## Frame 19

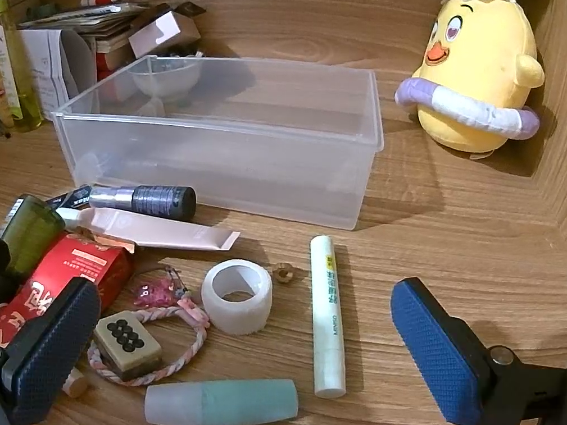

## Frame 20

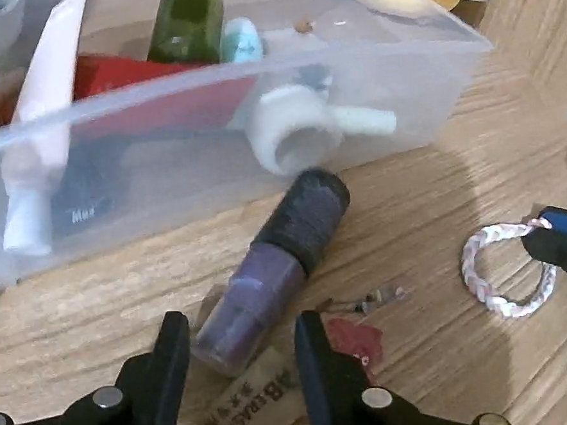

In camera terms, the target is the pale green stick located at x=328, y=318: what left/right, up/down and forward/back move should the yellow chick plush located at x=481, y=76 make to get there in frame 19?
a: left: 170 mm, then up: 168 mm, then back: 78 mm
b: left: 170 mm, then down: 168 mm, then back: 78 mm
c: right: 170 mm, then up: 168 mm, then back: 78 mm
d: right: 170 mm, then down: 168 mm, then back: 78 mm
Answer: b
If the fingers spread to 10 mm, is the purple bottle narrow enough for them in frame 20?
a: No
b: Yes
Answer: a
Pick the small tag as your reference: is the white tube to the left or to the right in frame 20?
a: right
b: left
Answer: b
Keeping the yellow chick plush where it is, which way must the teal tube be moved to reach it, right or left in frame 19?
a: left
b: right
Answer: b
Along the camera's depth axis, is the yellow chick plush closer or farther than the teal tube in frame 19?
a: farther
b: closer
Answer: a
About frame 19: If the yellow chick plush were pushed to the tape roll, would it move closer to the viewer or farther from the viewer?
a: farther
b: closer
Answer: b
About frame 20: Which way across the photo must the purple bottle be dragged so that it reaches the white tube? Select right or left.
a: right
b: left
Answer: b
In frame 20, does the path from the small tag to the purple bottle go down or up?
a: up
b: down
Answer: a
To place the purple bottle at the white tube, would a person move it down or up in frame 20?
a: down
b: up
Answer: b
